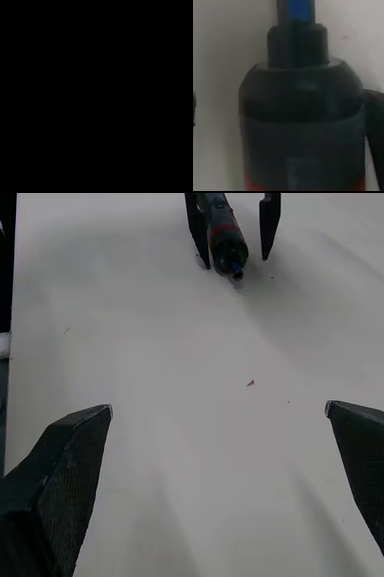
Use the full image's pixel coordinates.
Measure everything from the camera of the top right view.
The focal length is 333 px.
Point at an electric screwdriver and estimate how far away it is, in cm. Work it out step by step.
Position in the image: (302, 145)
Edge pixels: (240, 118), (364, 118)
Size in pixels = 364 - 240 = 124 px
Physical size ≈ 3.2 cm
Depth = focal length × physical size / size in pixels = 333 × 3.2 / 124 = 8.6 cm
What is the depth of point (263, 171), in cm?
8.6
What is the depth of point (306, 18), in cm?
8.4
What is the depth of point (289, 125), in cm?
8.0
